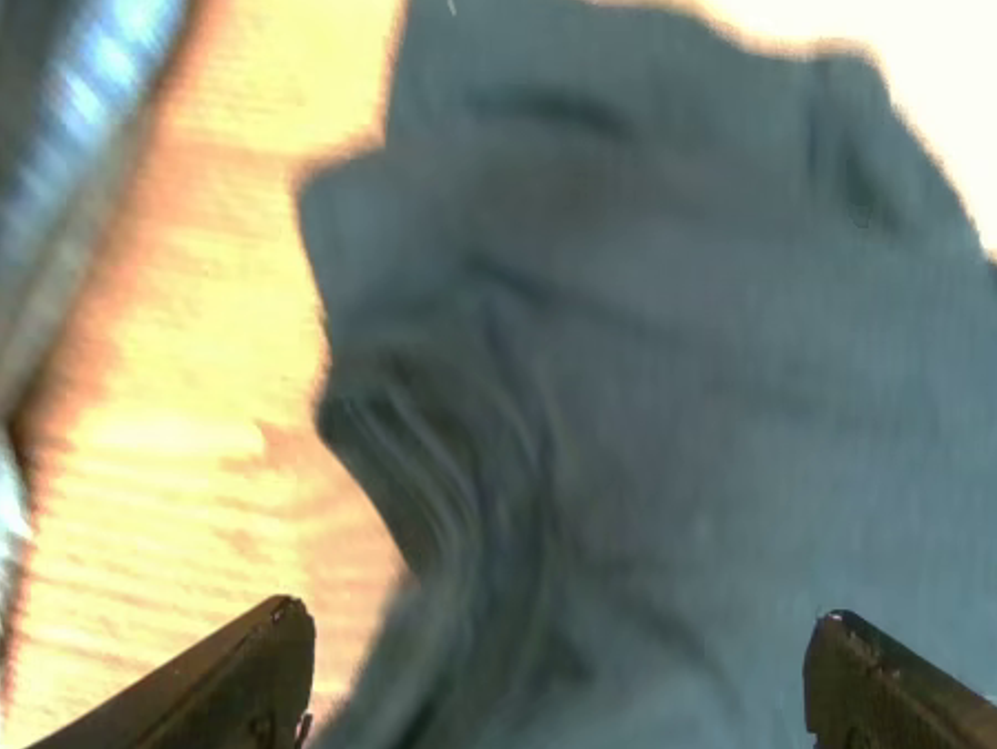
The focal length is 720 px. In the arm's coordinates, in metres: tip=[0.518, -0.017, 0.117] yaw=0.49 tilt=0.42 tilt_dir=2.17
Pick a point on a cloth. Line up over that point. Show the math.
Cloth: pixel (712, 415)
Where the gripper would land: (582, 477)
Error right in the picture: about 0.039 m
Error up in the picture: about 0.019 m
Picture right, in the arm's axes = (cos(yaw), sin(yaw)) = (cos(0.49), sin(0.49)) = (0.882, 0.471)
Picture up, in the arm's axes = (-sin(yaw), cos(yaw)) = (-0.471, 0.882)
Move = error right * picture right + error up * picture up = 0.039 * (0.882, 0.471) + 0.019 * (-0.471, 0.882) = (0.025, 0.035) m
Target = tip + move = (0.518, -0.017) + (0.025, 0.035) = (0.543, 0.018) m
Length of the move = sqrt(0.025^2 + 0.035^2) = 0.043 m
Lined up already (within 0.02 m)? 0.043 >= 0.02, so no
